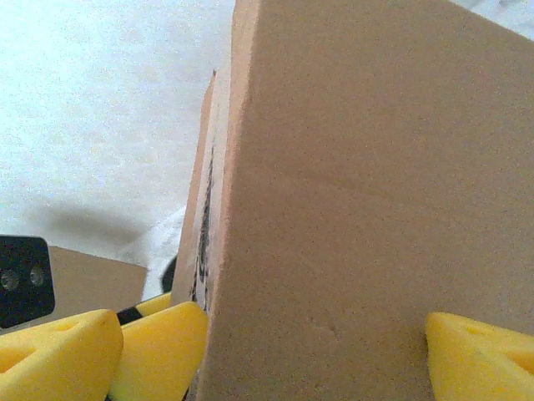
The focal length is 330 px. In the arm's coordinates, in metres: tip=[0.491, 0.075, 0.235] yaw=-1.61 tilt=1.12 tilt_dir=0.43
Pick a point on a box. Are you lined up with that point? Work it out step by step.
Box: at (334, 209)
Going straight down, the gripper lands at: (268, 330)
Error right in the picture: about 0.025 m
Error up in the picture: about 0.031 m
Picture right, in the arm's axes = (cos(yaw), sin(yaw)) = (cos(-1.61), sin(-1.61)) = (-0.039, -0.999)
Picture up, in the arm's axes = (-sin(yaw), cos(yaw)) = (0.999, -0.039)
Move = error right * picture right + error up * picture up = 0.025 * (-0.039, -0.999) + 0.031 * (0.999, -0.039) = (0.030, -0.026) m
New position = tip + move = (0.491, 0.075) + (0.030, -0.026) = (0.521, 0.049) m
Length of the move = sqrt(0.030^2 + (-0.026)^2) = 0.040 m
Lined up (within 0.02 m)? 0.040 >= 0.02, so no
